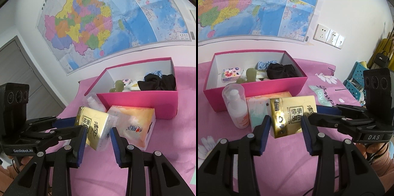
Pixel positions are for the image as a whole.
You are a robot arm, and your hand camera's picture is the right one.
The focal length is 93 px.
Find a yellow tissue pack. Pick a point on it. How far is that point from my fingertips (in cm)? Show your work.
Where the fingertips would meet: at (285, 119), depth ≈ 13.1 cm
Yellow tissue pack: at (292, 111), depth ≈ 11.6 cm
Forward = object depth − fingertip depth = 11.6 − 13.1 = -1.5 cm
Right of the fingertips ≈ 0.9 cm
Down from the fingertips ≈ -1.4 cm
Distance = √(forward² + right² + down²) = √((-1.5)² + 0.9² + (-1.4)²) = 2.2 cm
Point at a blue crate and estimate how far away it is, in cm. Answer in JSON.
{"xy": [355, 84], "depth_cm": 71.0}
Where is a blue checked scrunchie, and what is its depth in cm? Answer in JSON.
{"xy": [263, 63], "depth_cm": 34.3}
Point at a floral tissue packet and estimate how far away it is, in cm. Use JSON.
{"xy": [229, 74], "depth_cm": 27.1}
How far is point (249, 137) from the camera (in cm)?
7.1
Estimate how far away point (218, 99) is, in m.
0.175
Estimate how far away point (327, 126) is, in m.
0.102
